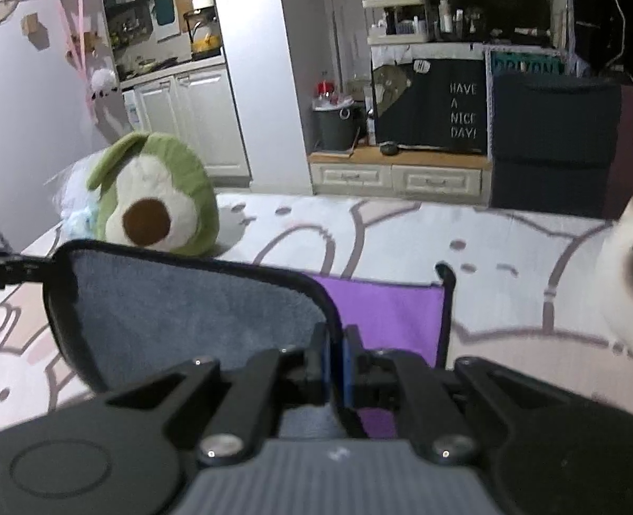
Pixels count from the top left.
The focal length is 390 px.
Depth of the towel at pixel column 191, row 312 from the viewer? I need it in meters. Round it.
Its depth is about 0.19 meters.

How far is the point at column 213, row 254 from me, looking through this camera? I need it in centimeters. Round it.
Its depth is about 51 centimeters.

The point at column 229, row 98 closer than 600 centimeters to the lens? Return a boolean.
true

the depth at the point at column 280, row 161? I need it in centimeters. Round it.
That's 233 centimeters.

